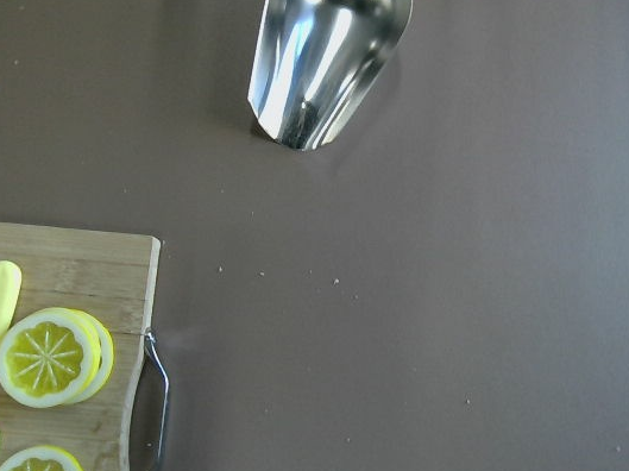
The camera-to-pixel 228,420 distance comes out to 36.7 centimeters.
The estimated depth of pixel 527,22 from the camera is 42.2 centimeters.
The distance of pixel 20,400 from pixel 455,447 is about 28.0 centimeters.
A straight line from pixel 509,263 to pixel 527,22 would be 18.9 centimeters long.
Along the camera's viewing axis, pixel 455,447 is 36.8 centimeters out.
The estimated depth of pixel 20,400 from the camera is 33.7 centimeters.
